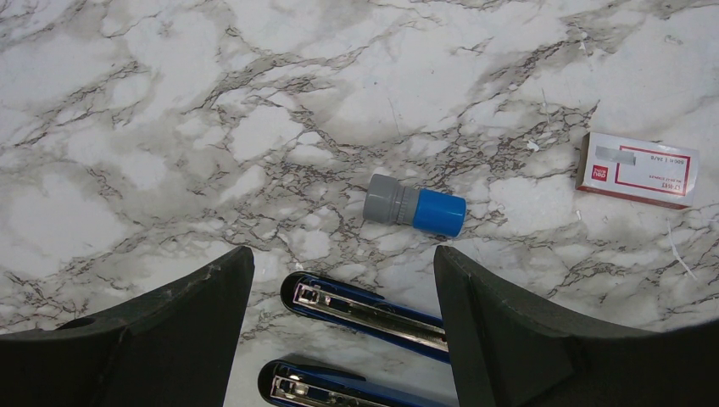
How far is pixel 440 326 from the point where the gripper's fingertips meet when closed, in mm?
110

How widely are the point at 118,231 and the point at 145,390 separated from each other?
10.32 inches

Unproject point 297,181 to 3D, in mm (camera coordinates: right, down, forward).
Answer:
(-50, -20, 277)

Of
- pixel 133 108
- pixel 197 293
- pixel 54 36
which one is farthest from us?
pixel 54 36

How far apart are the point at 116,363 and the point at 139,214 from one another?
0.26 m

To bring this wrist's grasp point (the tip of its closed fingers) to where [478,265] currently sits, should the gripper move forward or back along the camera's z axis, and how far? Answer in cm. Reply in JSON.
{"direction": "back", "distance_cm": 3.2}

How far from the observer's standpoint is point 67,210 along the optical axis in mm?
295

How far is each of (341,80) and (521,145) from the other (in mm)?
143

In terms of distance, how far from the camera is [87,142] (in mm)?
303

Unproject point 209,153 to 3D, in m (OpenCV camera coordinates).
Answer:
(-0.122, -0.043, 0.289)

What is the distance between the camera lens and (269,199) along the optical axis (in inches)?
10.93

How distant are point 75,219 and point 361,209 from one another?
23.2 centimetres

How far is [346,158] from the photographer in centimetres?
27.6

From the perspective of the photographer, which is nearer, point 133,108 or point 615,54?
point 615,54

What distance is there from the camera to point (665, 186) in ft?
0.78

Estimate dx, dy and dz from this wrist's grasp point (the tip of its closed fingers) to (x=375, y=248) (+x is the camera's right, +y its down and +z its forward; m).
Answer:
(0.016, 0.010, 0.114)

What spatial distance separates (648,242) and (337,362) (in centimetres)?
22.5

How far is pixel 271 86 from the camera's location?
0.29 meters

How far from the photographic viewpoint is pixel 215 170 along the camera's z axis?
0.29 m

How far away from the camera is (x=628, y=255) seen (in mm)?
243

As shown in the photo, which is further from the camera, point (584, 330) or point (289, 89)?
point (289, 89)

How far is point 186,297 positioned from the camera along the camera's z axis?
9.1cm

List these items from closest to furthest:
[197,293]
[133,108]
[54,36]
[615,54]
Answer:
[197,293]
[615,54]
[133,108]
[54,36]

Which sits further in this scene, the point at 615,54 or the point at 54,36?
the point at 54,36

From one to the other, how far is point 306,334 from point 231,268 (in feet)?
0.50

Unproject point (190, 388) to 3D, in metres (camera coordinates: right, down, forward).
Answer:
(-0.044, 0.046, 0.093)

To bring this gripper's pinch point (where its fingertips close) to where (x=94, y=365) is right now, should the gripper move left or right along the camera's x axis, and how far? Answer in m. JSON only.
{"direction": "left", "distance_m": 0.036}
